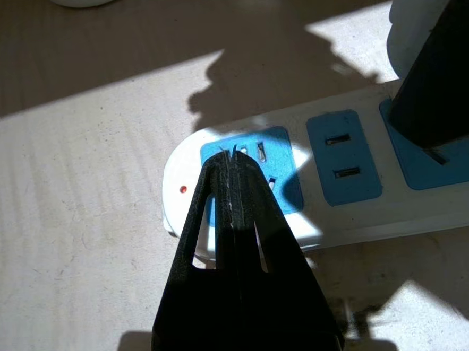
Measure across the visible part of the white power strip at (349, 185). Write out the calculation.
Actual span ≈ 5.2 cm
Edges: (335, 96), (358, 242)
Span in the image = sqrt((358 - 335)^2 + (242 - 96)^2) = 148 px
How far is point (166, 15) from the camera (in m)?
0.217
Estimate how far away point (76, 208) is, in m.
0.182
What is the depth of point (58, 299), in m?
0.168
